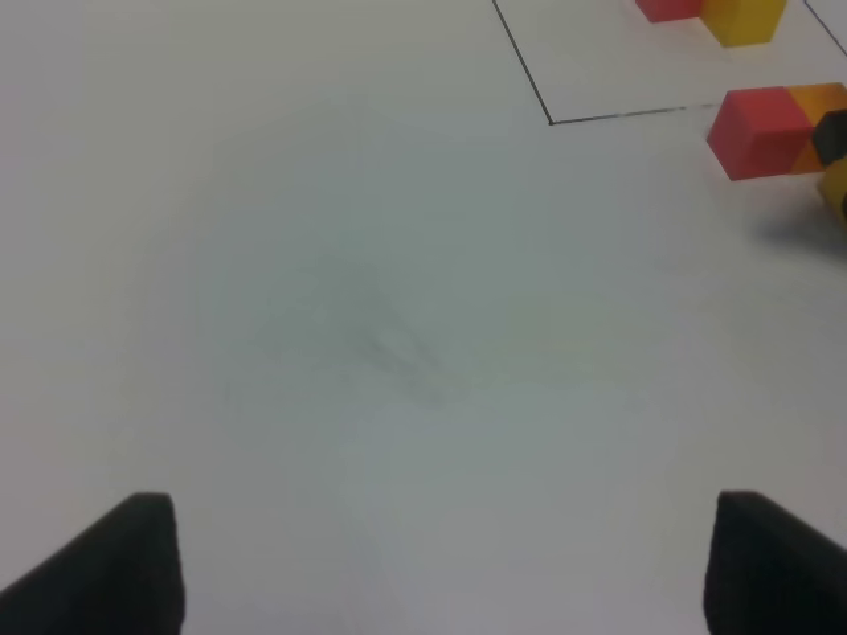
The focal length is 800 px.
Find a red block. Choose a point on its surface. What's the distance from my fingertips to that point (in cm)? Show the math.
Where the fingertips would meet: at (453, 518), depth: about 12.4 cm
Red block: at (757, 130), depth: about 38.7 cm
Forward = object depth - fingertip depth = 38.7 - 12.4 = 26.3 cm
Right of the fingertips: about 15.2 cm
Down from the fingertips: about -12.2 cm
Distance = sqrt(forward^2 + right^2 + down^2) = sqrt(26.3^2 + 15.2^2 + (-12.2)^2) = 32.7 cm
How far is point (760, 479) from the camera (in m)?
0.299
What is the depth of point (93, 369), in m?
0.313
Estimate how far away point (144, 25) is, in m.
0.442
